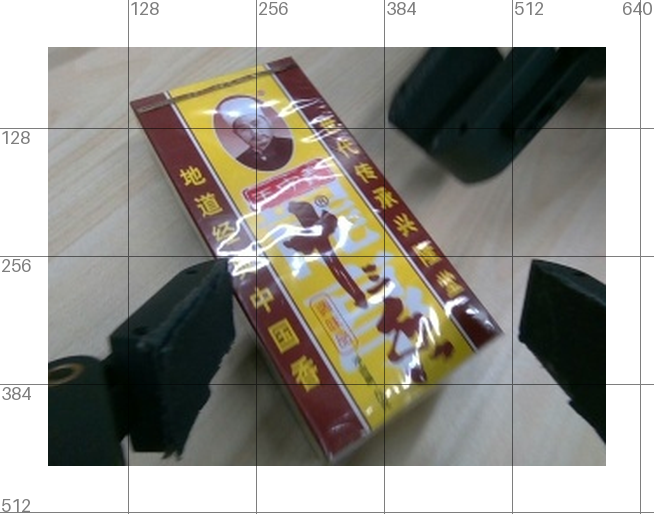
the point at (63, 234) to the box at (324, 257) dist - 3.4 in
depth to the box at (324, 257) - 4.2 in
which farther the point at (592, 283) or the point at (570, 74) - The point at (570, 74)
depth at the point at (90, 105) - 5.8 in
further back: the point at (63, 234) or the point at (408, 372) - The point at (63, 234)
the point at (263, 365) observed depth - 4.6 in
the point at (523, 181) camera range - 6.3 in
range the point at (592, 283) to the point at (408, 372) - 1.8 in
